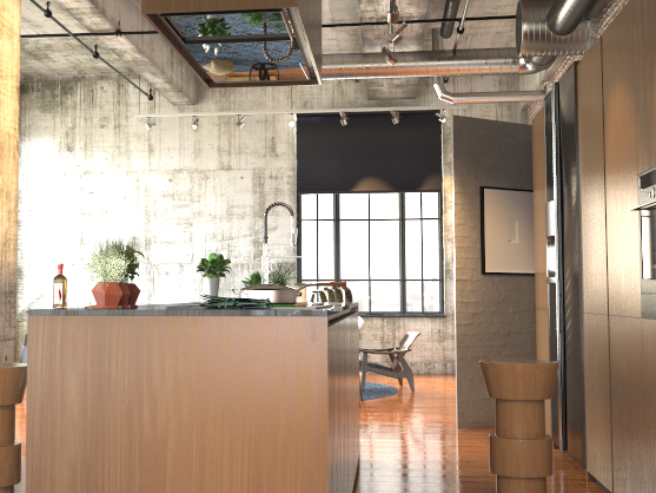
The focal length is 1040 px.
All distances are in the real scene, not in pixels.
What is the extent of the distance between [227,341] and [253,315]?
0.15 metres

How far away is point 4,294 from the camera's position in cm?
818

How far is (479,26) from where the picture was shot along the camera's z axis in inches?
615

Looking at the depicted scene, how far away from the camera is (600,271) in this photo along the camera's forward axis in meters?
7.10

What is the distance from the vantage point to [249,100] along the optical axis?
1822 centimetres

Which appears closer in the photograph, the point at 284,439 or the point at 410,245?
the point at 284,439

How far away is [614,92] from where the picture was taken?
6.58m

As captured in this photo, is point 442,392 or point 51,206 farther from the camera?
point 51,206

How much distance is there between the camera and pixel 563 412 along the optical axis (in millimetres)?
8539

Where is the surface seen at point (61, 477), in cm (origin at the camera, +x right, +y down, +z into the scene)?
(-109, 94, 421)

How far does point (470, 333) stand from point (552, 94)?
290 cm

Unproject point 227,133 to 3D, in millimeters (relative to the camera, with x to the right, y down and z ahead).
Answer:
(-1759, -1976, 18215)

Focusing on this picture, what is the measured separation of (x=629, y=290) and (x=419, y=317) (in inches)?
460

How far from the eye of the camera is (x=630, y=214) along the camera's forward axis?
6.19m

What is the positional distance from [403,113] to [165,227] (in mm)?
4565

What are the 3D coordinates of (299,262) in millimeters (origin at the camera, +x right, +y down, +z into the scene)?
(-498, 274, 18132)

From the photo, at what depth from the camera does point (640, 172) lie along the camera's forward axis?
5.95 meters

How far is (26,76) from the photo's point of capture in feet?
60.3

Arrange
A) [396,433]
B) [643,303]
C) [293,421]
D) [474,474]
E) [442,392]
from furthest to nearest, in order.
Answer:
[442,392], [396,433], [474,474], [643,303], [293,421]

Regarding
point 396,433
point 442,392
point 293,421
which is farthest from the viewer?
point 442,392

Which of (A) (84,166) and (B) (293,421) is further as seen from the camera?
(A) (84,166)

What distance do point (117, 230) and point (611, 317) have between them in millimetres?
12775

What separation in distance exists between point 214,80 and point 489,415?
604 cm
